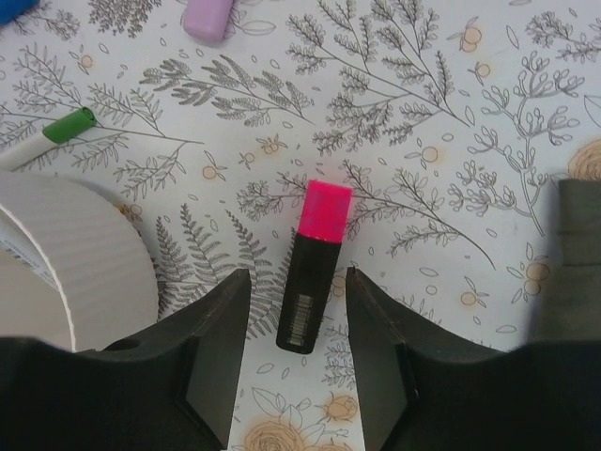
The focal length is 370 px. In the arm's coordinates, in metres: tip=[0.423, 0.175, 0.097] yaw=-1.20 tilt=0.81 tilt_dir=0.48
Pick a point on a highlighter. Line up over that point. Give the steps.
Highlighter: pixel (317, 240)
Going straight down, the gripper lands at: (312, 255)
Offset right in the picture ≈ 0.003 m
Offset up in the picture ≈ 0.008 m
Picture right, in the arm's axes = (cos(yaw), sin(yaw)) = (cos(-1.20), sin(-1.20)) = (0.362, -0.932)
Picture up, in the arm's axes = (-sin(yaw), cos(yaw)) = (0.932, 0.362)
Move = offset right * picture right + offset up * picture up = 0.003 * (0.362, -0.932) + 0.008 * (0.932, 0.362) = (0.009, 0.000) m
Target = tip + move = (0.423, 0.175) + (0.009, 0.000) = (0.432, 0.175) m
Length of the move = sqrt(0.009^2 + 0.000^2) = 0.009 m
Lined up already (within 0.02 m)? 0.009 < 0.02, so yes
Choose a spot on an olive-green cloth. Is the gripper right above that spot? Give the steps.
Olive-green cloth: pixel (570, 307)
Going straight down, the gripper lands at: (312, 255)
Offset right in the picture ≈ 0.137 m
Offset up in the picture ≈ -0.024 m
Picture right, in the arm's axes = (cos(yaw), sin(yaw)) = (cos(-1.20), sin(-1.20)) = (0.362, -0.932)
Picture up, in the arm's axes = (-sin(yaw), cos(yaw)) = (0.932, 0.362)
Move = offset right * picture right + offset up * picture up = 0.137 * (0.362, -0.932) + (-0.024) * (0.932, 0.362) = (0.027, -0.136) m
Target = tip + move = (0.423, 0.175) + (0.027, -0.136) = (0.450, 0.039) m
Length of the move = sqrt(0.027^2 + (-0.136)^2) = 0.139 m
Lined up (within 0.02 m)? 0.139 >= 0.02, so no
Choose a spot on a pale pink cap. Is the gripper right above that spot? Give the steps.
Pale pink cap: pixel (205, 16)
Going straight down, the gripper lands at: (312, 255)
Offset right in the picture ≈ -0.061 m
Offset up in the picture ≈ 0.138 m
Picture right, in the arm's axes = (cos(yaw), sin(yaw)) = (cos(-1.20), sin(-1.20)) = (0.362, -0.932)
Picture up, in the arm's axes = (-sin(yaw), cos(yaw)) = (0.932, 0.362)
Move = offset right * picture right + offset up * picture up = -0.061 * (0.362, -0.932) + 0.138 * (0.932, 0.362) = (0.107, 0.107) m
Target = tip + move = (0.423, 0.175) + (0.107, 0.107) = (0.530, 0.282) m
Length of the move = sqrt(0.107^2 + 0.107^2) = 0.151 m
Lined up (within 0.02 m)? 0.151 >= 0.02, so no
